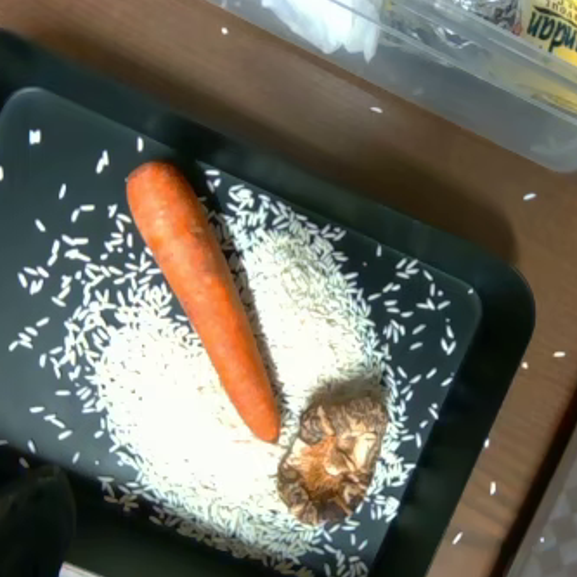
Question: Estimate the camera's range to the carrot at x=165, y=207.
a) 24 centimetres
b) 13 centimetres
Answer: a

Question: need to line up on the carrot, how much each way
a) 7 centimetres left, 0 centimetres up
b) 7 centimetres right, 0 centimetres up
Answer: a

